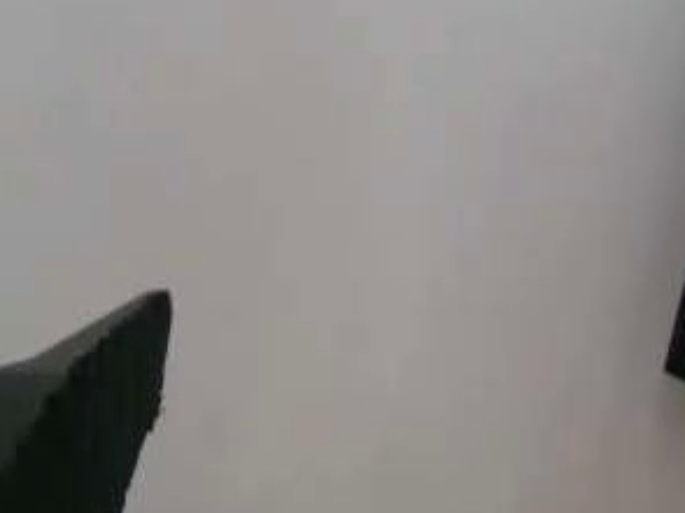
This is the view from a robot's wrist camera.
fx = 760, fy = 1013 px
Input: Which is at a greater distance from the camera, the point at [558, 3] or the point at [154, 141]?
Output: That's the point at [154, 141].
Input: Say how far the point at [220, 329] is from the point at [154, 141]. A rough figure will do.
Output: approx 10 cm
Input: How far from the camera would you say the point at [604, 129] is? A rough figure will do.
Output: Depth: 42 cm.
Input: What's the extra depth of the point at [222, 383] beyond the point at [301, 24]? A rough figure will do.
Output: Something like 8 cm.
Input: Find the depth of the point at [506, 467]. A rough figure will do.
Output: Depth: 49 cm.
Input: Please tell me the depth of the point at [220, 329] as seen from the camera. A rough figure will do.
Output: The depth is 51 cm.
